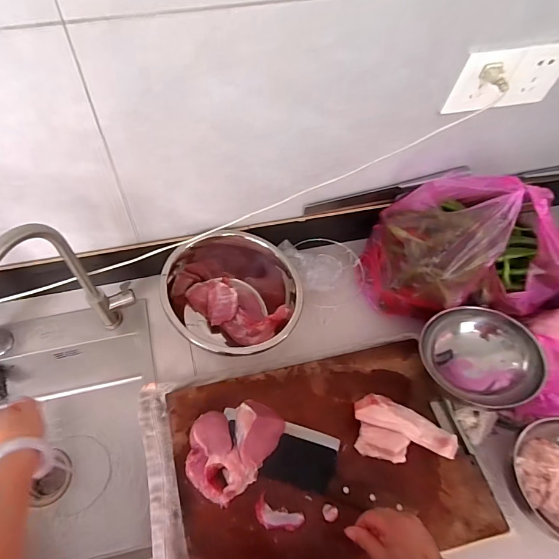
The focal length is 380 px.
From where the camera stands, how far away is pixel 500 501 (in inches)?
23.02

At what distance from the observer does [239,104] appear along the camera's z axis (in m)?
0.517

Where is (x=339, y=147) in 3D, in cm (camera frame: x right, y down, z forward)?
(8.7, -20.2, 62.9)

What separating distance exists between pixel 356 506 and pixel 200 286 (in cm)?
43.3

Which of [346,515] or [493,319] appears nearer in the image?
[346,515]

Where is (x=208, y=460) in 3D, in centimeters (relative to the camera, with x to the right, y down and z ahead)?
(-10.5, 26.5, 52.3)

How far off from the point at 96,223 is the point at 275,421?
1.424ft

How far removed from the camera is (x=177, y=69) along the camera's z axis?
0.453 m

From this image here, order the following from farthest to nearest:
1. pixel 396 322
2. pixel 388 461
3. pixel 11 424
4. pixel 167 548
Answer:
pixel 396 322
pixel 388 461
pixel 167 548
pixel 11 424

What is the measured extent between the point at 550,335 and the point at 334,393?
1.108ft

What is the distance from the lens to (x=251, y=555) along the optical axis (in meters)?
0.489

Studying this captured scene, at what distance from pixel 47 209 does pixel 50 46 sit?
0.240m

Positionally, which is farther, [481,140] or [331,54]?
[481,140]

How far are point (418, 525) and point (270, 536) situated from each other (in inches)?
7.94

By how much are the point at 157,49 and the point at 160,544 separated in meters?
0.638

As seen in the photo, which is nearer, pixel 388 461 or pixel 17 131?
pixel 17 131

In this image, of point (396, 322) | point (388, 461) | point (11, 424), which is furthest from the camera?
point (396, 322)

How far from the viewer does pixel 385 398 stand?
603 mm

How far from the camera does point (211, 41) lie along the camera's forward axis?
0.437 meters

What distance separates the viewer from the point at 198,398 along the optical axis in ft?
1.944

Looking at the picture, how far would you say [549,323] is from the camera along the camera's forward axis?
639mm

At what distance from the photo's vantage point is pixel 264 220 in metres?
0.708

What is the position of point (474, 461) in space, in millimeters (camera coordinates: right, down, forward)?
(287, 276, 590)
